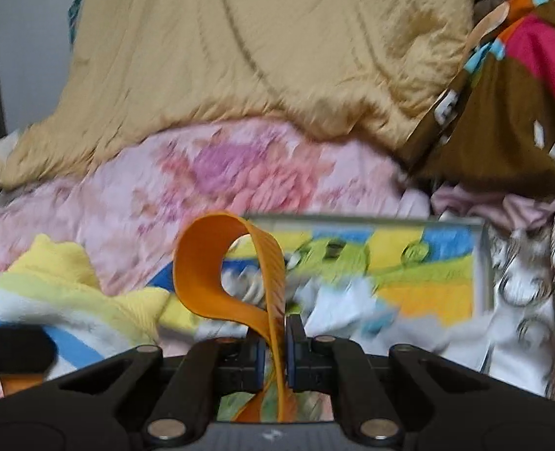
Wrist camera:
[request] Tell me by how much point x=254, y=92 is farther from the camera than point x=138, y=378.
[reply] 63.2 cm
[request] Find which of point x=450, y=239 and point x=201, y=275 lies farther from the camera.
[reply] Point x=450, y=239
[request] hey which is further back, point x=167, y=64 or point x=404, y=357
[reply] Point x=167, y=64
